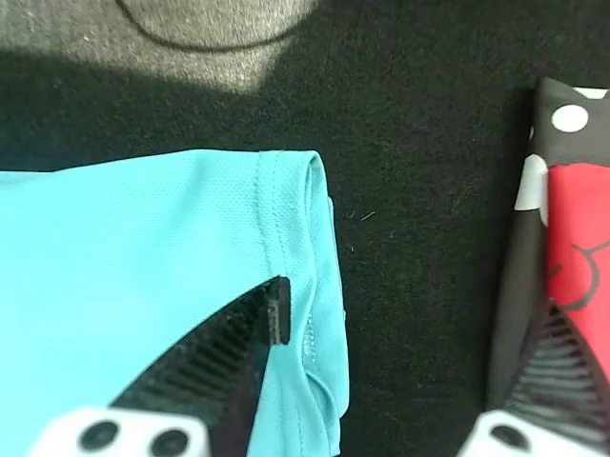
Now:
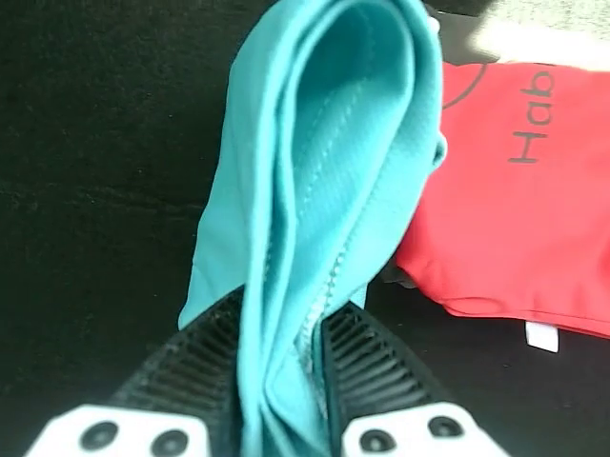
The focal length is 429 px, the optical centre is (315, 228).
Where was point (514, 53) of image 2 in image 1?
out of view
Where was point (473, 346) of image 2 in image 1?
out of view
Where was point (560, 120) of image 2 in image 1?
out of view
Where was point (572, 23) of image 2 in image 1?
out of view
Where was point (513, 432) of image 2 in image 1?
out of view
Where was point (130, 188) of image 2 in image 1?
hidden
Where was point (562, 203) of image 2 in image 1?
out of view
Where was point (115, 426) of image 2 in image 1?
on the gripper
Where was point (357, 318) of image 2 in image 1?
on the gripper
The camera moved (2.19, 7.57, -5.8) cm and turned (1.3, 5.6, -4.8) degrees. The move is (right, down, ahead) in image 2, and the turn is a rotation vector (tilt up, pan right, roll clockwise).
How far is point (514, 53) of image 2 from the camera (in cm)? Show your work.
Match in image 1: out of view, so can't triangulate
Depth: about 22.4 cm
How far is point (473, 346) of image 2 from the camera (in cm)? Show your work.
Match in image 1: out of view, so can't triangulate
Depth: about 28.0 cm
